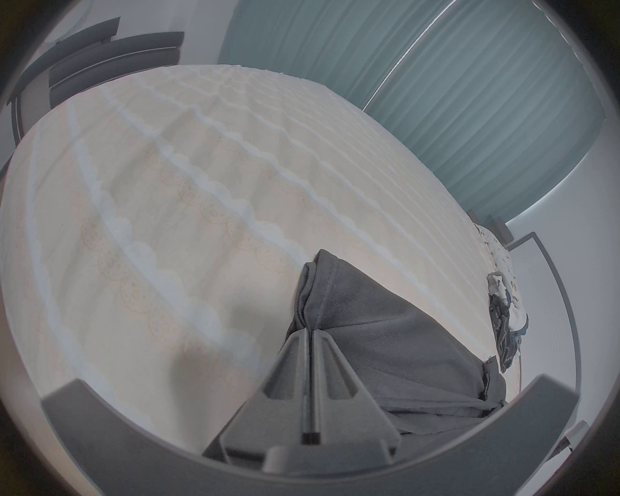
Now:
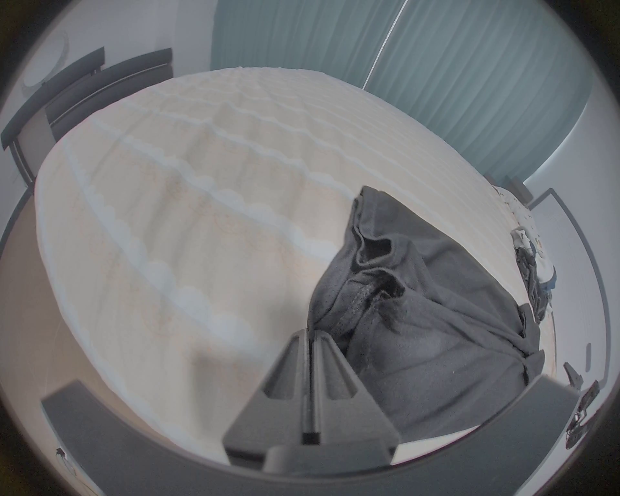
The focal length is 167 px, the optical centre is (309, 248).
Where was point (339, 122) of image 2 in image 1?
[320, 146]
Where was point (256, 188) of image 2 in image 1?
[174, 245]
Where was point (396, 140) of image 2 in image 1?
[383, 174]
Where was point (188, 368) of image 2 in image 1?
moved
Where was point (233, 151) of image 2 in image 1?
[167, 181]
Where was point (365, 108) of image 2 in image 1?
[357, 132]
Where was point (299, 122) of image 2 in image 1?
[269, 143]
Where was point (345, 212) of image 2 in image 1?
[285, 287]
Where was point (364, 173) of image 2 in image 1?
[330, 222]
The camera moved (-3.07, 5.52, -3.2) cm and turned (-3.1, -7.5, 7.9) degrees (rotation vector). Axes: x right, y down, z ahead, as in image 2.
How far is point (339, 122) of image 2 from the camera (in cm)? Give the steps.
In image 1: (320, 146)
Lens distortion: too large to triangulate
Estimated depth ≈ 27.0 cm
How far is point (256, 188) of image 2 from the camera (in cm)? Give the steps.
In image 1: (174, 245)
Lens distortion: too large to triangulate
Estimated depth ≈ 13.5 cm
